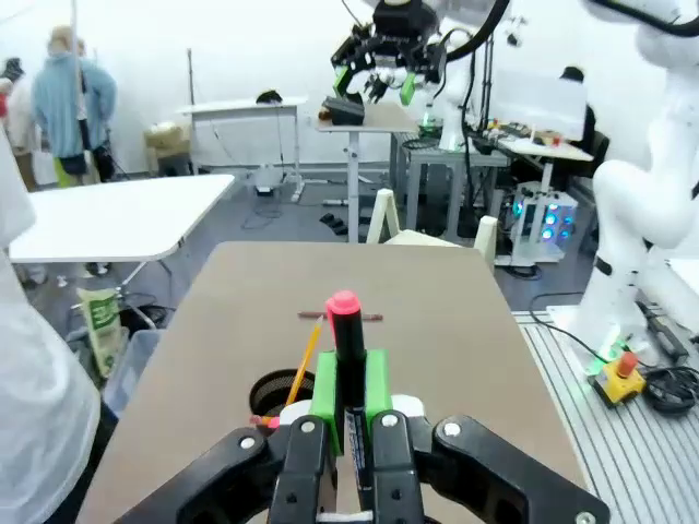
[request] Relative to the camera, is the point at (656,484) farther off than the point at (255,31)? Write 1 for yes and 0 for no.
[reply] 0
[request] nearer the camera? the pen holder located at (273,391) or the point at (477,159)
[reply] The pen holder located at (273,391).
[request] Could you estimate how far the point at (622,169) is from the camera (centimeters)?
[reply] Approx. 62.0 centimeters.
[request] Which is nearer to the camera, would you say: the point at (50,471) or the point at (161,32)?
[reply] The point at (50,471).
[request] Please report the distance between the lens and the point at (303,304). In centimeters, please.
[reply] Approx. 69.0 centimeters.
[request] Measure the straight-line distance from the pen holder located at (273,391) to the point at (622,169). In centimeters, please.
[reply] Approx. 71.6 centimeters.
